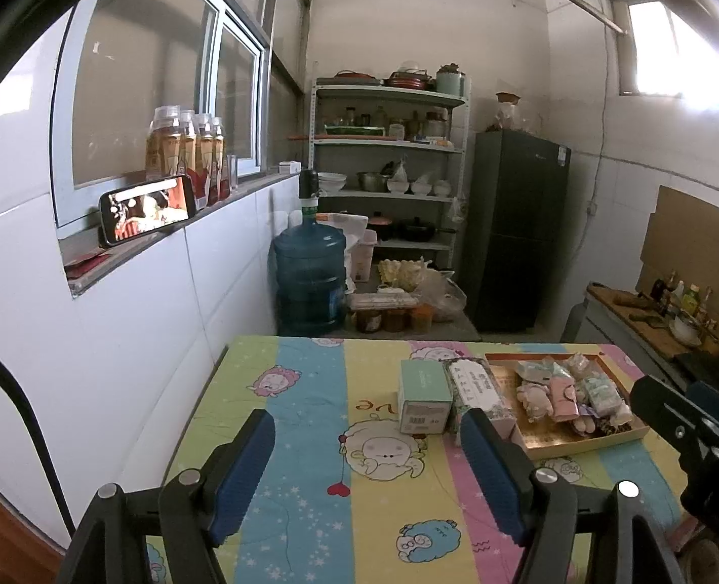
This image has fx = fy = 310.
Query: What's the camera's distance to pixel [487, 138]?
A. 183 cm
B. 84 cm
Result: A
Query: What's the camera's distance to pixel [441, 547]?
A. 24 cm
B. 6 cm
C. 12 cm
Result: A
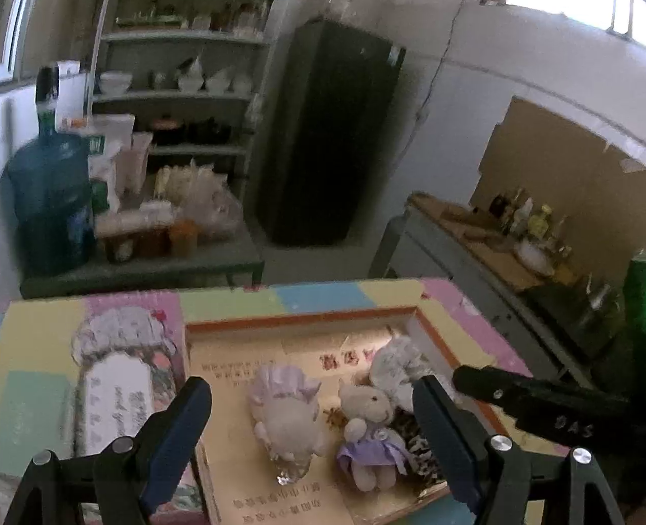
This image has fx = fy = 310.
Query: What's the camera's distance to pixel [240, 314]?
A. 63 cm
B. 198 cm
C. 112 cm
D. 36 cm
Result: D
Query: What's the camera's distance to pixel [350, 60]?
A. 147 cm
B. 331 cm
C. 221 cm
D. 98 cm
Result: A
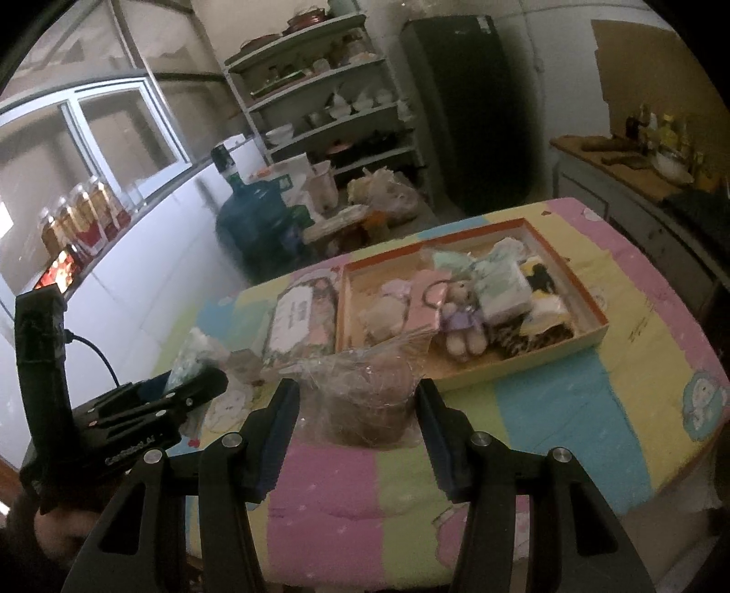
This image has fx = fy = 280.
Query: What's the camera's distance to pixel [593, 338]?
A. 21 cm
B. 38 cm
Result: A
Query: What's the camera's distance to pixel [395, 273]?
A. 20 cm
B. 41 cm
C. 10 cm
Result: B
